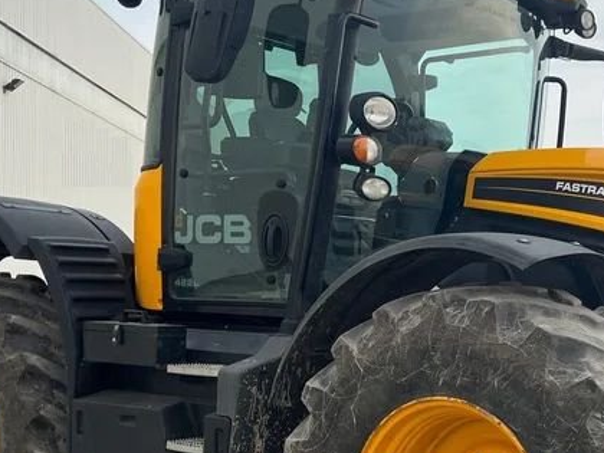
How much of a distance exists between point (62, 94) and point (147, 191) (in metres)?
23.6

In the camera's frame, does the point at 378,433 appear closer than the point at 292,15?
Yes

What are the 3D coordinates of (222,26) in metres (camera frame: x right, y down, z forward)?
(-0.27, -0.71, 4.06)

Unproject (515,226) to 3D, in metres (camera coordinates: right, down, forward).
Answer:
(0.79, 0.00, 4.04)

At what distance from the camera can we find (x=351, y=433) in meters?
3.49

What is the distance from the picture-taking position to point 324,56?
4208mm

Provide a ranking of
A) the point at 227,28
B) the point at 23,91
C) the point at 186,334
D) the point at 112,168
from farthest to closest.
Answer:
the point at 112,168
the point at 23,91
the point at 186,334
the point at 227,28

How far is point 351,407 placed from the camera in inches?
137

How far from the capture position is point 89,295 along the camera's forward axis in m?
4.99

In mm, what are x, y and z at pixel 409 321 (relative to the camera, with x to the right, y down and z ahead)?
(333, 294, 3422)

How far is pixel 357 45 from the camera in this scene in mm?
4208

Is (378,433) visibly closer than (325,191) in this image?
Yes

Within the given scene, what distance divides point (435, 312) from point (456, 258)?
0.37 meters

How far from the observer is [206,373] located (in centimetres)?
439

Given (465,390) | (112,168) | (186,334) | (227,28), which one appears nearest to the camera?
(465,390)

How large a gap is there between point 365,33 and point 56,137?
23910 millimetres

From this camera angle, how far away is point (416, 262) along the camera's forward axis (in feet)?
12.3

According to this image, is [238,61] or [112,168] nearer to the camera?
[238,61]

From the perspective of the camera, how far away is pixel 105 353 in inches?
188

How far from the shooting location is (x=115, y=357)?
15.6ft

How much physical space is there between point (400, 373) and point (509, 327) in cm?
39

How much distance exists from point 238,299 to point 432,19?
139cm

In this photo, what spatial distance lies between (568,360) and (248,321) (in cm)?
191
